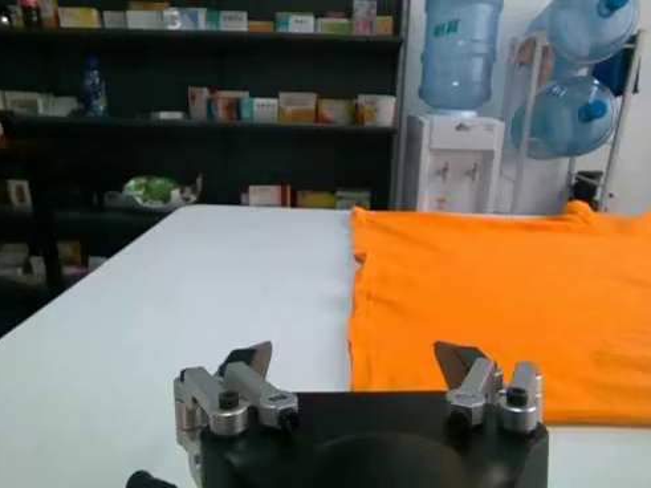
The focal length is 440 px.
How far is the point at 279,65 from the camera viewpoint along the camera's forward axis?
5.895 feet

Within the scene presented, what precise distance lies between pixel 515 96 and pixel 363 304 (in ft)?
5.055

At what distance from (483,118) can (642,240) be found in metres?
1.067

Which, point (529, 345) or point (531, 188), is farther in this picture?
point (531, 188)

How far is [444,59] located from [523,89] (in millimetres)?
326

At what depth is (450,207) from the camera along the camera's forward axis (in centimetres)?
164.3

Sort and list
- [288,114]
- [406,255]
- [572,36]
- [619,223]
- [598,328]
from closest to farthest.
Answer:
1. [598,328]
2. [406,255]
3. [619,223]
4. [572,36]
5. [288,114]

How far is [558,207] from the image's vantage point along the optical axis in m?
1.964

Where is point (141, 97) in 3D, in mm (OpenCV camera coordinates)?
(-784, -622, 1873)

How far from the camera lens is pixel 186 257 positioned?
1.633 ft

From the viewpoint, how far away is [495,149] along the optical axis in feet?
5.022

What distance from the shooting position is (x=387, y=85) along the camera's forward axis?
5.909 feet

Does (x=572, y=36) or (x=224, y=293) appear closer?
(x=224, y=293)

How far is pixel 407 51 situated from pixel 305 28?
1.328ft

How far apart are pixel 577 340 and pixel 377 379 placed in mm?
172

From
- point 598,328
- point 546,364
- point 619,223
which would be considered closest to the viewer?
point 546,364

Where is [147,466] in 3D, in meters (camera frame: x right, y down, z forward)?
(-0.092, 0.115, 0.226)

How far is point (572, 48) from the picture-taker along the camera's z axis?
1.437 metres

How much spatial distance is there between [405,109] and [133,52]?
1.141 meters

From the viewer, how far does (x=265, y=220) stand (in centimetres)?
63.3

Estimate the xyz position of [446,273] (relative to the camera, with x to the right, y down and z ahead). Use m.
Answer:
(0.129, 0.032, 0.461)

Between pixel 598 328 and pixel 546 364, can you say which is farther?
pixel 598 328

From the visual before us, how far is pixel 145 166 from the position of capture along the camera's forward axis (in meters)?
1.952
